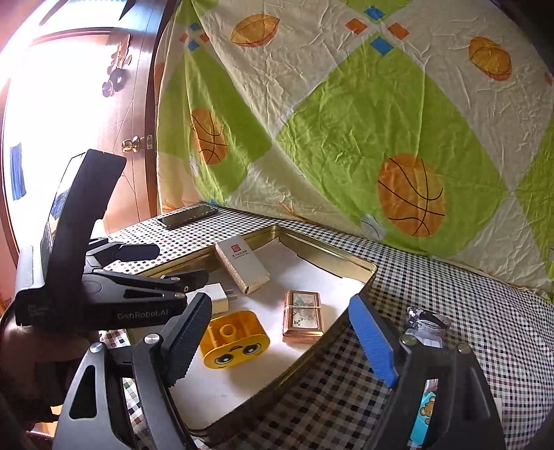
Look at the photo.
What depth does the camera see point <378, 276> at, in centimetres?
I'd estimate 33.6 centimetres.

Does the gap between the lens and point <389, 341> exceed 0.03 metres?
yes

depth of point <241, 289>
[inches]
Close to 10.5 inches.

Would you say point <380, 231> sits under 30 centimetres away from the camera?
no

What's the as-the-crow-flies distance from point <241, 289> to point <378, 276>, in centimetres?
Close to 23.0 centimetres.

